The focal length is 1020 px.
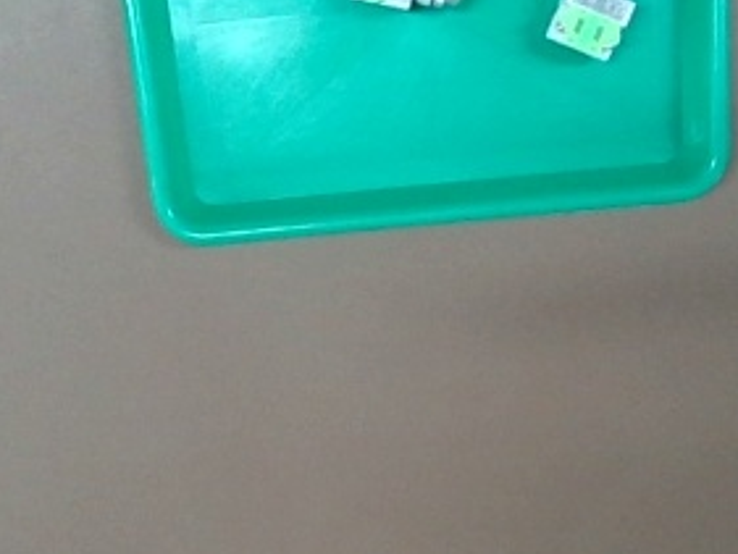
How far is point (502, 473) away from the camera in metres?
0.66

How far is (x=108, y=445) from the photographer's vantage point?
0.66 m

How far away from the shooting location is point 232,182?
62.2 centimetres

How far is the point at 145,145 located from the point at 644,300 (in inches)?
12.55

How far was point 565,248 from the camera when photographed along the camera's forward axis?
0.63 metres

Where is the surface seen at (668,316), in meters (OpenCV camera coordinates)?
(0.189, 0.025, 0.639)

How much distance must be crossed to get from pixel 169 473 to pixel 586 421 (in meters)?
0.28

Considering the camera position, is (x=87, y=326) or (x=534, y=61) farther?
(x=87, y=326)

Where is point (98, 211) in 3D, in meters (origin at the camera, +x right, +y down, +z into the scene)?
(-0.165, -0.040, 0.626)

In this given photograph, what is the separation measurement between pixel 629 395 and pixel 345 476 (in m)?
0.19

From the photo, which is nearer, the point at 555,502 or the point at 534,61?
the point at 534,61

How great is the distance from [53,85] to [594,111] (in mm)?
322

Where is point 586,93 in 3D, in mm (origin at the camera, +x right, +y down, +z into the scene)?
(129, -108, 608)

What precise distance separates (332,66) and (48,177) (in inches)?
7.27

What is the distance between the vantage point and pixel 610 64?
1.979ft

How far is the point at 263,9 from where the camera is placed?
59.8cm

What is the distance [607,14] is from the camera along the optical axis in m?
0.57

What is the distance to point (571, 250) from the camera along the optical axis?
24.79 inches

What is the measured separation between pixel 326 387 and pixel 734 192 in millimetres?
279

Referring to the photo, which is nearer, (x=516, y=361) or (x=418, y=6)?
(x=418, y=6)

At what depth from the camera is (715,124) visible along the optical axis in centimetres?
58.8
